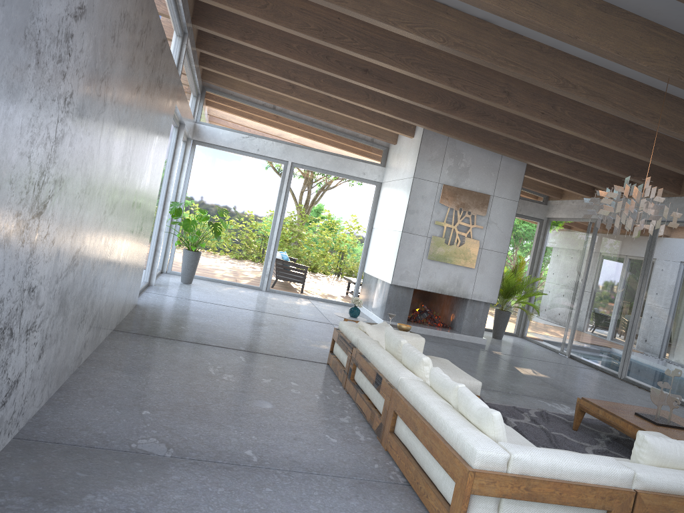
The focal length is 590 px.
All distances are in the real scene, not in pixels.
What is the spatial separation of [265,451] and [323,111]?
28.7 feet

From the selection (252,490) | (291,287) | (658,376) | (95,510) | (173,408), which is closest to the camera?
(95,510)

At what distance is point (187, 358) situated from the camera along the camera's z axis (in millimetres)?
5629

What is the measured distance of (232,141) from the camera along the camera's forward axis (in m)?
11.7

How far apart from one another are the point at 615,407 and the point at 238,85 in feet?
28.0

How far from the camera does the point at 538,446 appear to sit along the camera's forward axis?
5049 millimetres

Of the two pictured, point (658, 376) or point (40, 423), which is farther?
point (658, 376)

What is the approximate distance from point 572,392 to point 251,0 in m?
6.40

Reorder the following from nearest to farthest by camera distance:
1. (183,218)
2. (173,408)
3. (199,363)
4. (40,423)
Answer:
1. (40,423)
2. (173,408)
3. (199,363)
4. (183,218)

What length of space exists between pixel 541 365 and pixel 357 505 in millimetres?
7296

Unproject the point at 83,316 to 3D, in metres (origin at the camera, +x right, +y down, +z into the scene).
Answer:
(-1.96, 0.45, 4.48)

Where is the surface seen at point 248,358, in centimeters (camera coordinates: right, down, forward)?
(-96, 105, 613)

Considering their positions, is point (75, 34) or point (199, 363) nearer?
point (75, 34)

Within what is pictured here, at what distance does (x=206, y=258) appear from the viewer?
1186 centimetres

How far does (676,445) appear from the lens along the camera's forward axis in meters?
3.48

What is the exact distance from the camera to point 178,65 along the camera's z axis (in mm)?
7588

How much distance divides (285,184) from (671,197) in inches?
272

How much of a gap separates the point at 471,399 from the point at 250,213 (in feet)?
29.5

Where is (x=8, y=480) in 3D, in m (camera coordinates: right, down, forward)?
(-1.57, 1.05, 2.79)

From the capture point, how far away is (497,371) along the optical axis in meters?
8.41

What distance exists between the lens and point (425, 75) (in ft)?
23.6

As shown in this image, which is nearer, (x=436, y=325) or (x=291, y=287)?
(x=436, y=325)

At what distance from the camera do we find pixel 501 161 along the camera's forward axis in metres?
10.6
